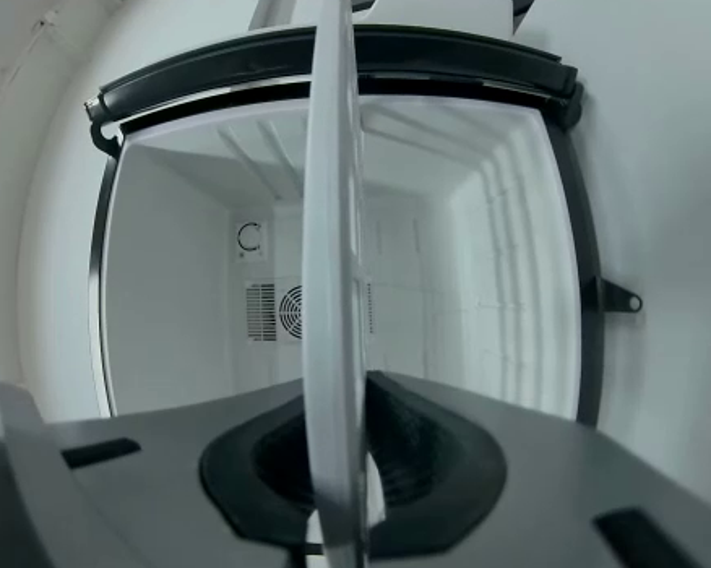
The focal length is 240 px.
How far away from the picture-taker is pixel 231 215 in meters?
0.376

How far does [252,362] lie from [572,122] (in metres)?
0.516

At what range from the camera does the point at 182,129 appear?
0.171 meters

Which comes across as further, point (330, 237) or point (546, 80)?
point (546, 80)

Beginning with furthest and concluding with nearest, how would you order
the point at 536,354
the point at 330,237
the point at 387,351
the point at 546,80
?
the point at 387,351 → the point at 536,354 → the point at 546,80 → the point at 330,237

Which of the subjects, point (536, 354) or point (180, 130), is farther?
point (536, 354)

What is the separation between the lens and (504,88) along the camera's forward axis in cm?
15.7

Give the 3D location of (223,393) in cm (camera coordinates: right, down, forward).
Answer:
(-20.0, 17.0, 33.9)

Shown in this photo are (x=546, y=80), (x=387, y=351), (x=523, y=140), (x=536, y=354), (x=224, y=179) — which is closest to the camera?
(x=546, y=80)

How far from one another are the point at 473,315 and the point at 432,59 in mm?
328

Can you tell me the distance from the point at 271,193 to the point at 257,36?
219 mm

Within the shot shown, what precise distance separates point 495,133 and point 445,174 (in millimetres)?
97

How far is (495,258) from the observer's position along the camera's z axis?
279mm

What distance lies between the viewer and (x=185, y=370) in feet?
0.883

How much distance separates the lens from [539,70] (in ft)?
0.434

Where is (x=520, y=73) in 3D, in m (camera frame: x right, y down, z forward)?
(0.140, -0.174, 0.138)

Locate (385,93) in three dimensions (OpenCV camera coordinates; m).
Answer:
(0.025, -0.157, 0.167)

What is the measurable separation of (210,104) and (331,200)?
0.214 meters

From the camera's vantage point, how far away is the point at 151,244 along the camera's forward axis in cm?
22.1

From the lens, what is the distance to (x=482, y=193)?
284mm

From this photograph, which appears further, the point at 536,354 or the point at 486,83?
the point at 536,354

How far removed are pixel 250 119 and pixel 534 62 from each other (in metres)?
0.252

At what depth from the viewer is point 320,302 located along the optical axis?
0.205ft
